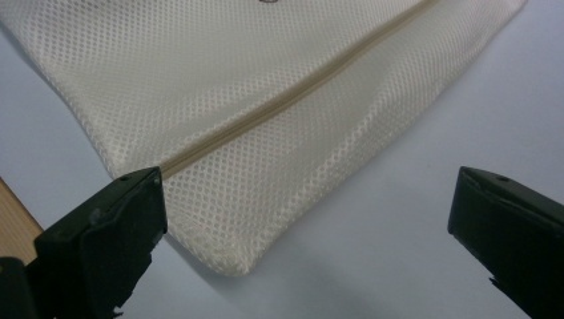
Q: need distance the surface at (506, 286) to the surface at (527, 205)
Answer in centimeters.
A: 2.2
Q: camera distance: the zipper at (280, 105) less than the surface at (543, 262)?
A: no
